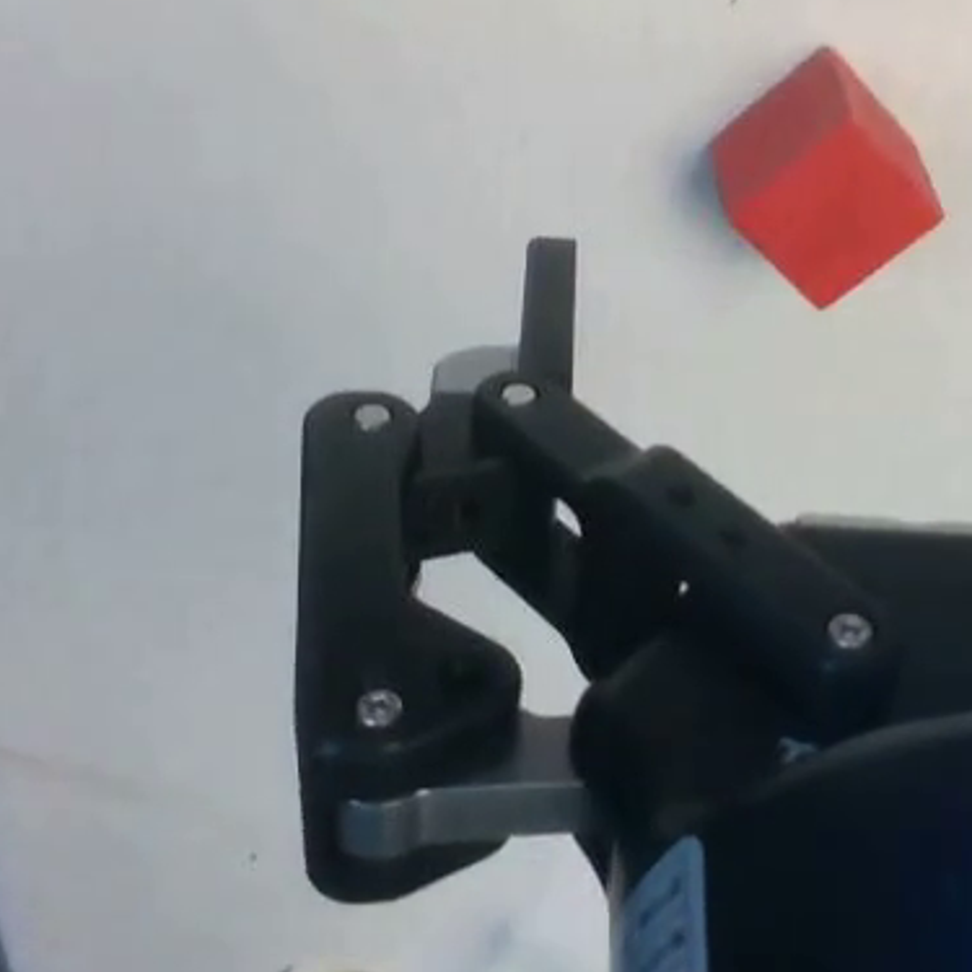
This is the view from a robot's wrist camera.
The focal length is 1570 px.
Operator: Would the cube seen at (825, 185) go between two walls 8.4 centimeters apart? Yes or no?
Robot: Yes
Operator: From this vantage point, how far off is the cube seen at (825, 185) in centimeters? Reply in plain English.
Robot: It's roughly 47.7 centimeters from the lens.
